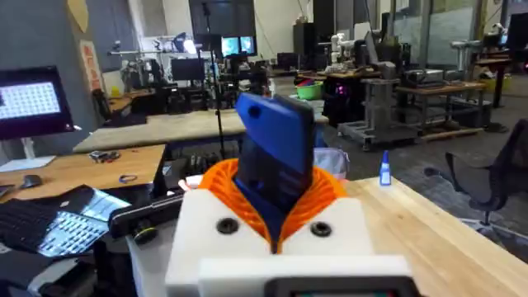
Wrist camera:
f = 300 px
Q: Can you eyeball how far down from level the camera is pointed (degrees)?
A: 17 degrees.
